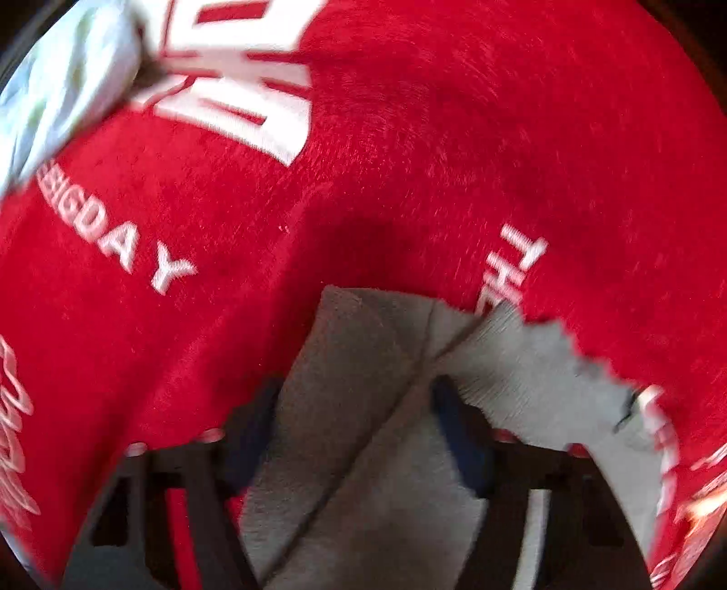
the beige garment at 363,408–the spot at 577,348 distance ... 6.5 in
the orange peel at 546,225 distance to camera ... Not in frame
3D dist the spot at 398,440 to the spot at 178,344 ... 4.7 in
